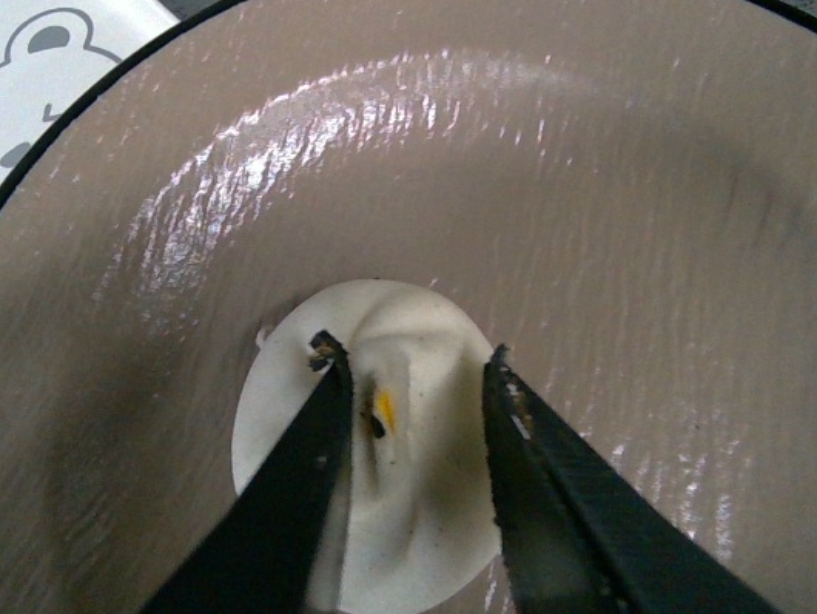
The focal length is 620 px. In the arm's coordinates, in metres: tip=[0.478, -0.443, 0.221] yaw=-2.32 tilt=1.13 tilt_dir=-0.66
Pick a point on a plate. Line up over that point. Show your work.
Plate: pixel (586, 142)
Going straight down, the gripper lands at: (407, 382)
Error right in the picture: about 0.044 m
Error up in the picture: about 0.066 m
Picture right, in the arm's axes = (cos(yaw), sin(yaw)) = (cos(-2.32), sin(-2.32)) = (-0.681, -0.732)
Picture up, in the arm's axes = (-sin(yaw), cos(yaw)) = (0.732, -0.681)
Move = error right * picture right + error up * picture up = 0.044 * (-0.681, -0.732) + 0.066 * (0.732, -0.681) = (0.018, -0.077) m
New position = tip + move = (0.478, -0.443) + (0.018, -0.077) = (0.496, -0.520) m
Length of the move = sqrt(0.018^2 + (-0.077)^2) = 0.079 m
Lined up to begin with (within 0.02 m)? 0.079 >= 0.02, so no
